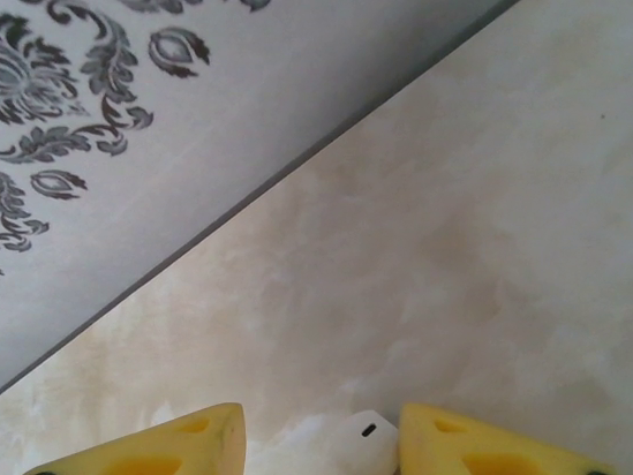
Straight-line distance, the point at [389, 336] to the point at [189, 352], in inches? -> Just about 2.9in.
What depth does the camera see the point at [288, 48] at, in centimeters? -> Somewhere near 12.0cm.
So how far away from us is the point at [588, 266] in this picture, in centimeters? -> I'd say 8.6cm.
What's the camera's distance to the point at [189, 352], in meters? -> It's 0.148m away.
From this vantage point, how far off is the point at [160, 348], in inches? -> That's 6.2in.
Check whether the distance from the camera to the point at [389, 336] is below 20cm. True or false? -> true
